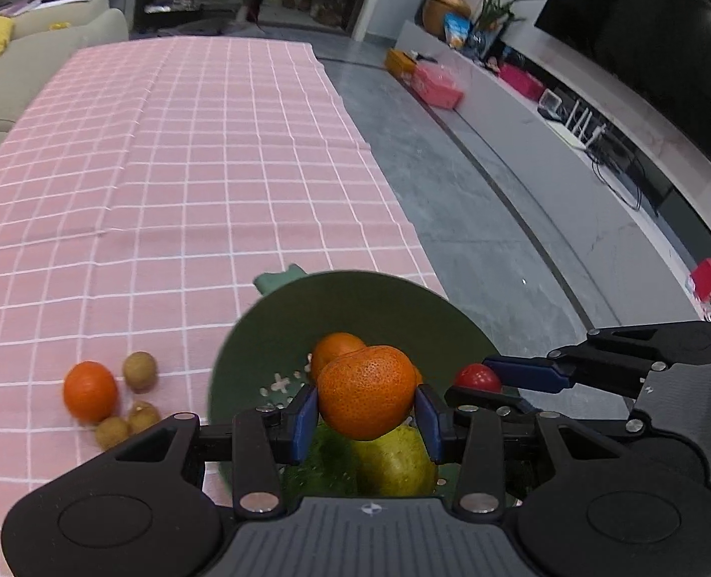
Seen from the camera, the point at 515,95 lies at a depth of 1.52 m.
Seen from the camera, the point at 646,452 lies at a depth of 0.09 m.
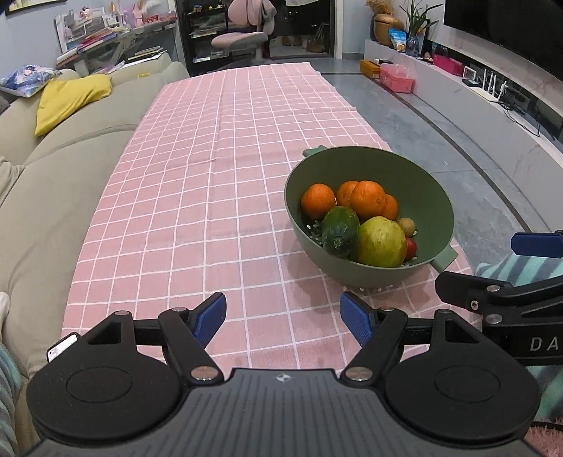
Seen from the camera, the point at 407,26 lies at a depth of 1.62 m.
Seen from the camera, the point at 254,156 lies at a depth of 0.46 m.
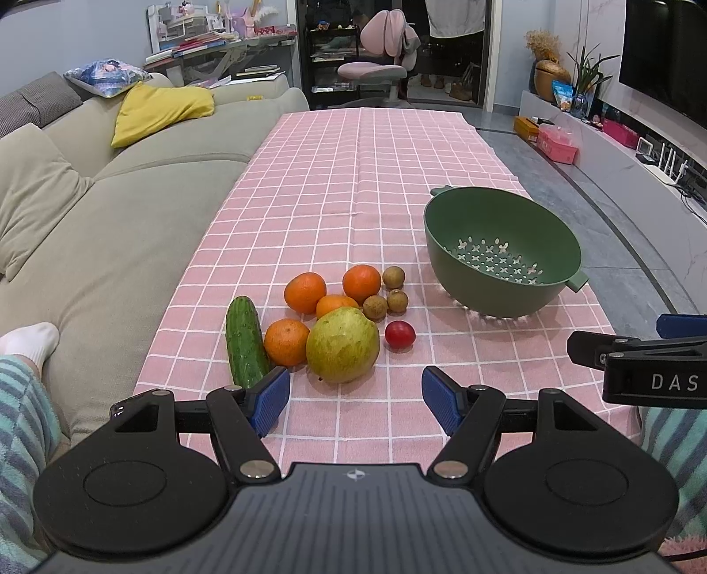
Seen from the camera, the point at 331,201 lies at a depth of 0.54 m.
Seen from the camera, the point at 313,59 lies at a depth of 2.21 m.
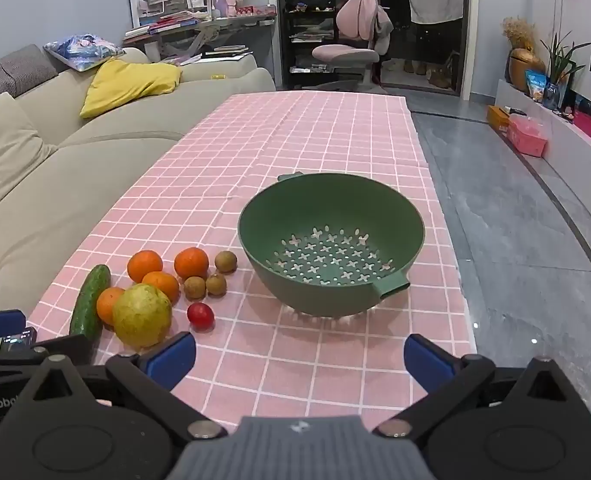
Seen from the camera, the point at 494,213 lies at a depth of 1.13 m.
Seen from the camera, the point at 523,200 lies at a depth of 1.20 m.
